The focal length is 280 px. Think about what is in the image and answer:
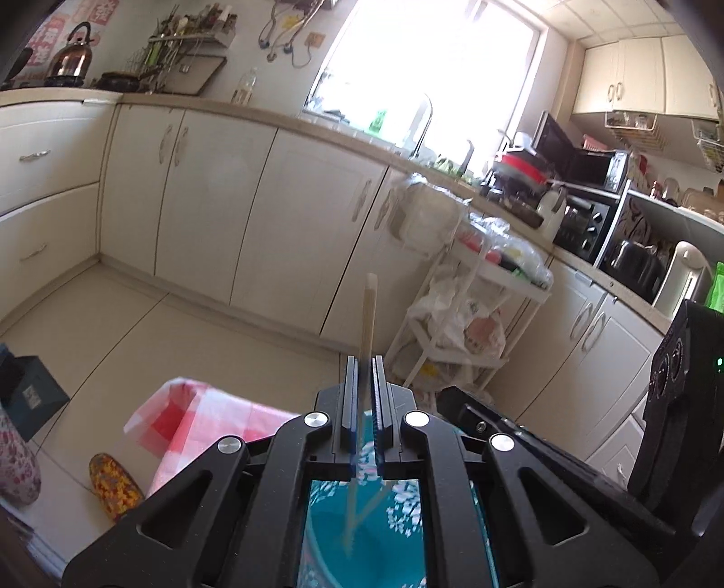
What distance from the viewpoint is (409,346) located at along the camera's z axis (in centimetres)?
92.1

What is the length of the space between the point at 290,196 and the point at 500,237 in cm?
63.3

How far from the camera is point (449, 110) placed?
1218mm

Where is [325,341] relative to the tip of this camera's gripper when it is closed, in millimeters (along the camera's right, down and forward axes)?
(-135, 151, 951)

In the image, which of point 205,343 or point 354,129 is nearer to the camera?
point 205,343

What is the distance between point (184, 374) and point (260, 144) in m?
0.751

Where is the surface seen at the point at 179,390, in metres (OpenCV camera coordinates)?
(-0.242, 0.129, 0.302)

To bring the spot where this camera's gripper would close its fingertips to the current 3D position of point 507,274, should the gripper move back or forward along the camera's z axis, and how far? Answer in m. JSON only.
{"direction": "forward", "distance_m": 0.537}

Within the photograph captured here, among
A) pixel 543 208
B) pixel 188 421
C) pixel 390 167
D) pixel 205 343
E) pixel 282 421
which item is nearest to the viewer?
pixel 188 421

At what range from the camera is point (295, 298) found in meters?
0.987

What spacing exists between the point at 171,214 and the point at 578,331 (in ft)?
4.832

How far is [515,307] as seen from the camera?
93.0 cm

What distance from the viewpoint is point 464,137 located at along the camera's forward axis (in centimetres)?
127.4

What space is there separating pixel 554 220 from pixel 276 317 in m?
1.247

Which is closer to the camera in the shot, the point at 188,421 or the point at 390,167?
the point at 188,421

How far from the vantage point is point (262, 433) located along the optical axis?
25.8 centimetres

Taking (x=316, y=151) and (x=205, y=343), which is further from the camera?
(x=205, y=343)

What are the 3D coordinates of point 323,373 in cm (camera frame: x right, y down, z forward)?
(-13.6, 29.4, 99.6)

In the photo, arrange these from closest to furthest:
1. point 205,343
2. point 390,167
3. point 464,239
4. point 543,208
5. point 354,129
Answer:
point 464,239
point 390,167
point 205,343
point 543,208
point 354,129

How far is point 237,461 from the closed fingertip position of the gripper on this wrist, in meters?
0.080

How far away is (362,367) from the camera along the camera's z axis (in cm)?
12.8

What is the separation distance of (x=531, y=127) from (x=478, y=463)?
1767mm

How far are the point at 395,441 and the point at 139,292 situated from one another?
1226mm

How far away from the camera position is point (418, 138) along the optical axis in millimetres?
1237

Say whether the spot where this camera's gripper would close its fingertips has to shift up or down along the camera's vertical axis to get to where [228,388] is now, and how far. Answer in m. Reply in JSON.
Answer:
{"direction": "down", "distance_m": 0.255}

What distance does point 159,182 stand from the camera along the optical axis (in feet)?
2.462

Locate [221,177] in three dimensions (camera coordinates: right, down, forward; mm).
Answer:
(-456, -381, 776)
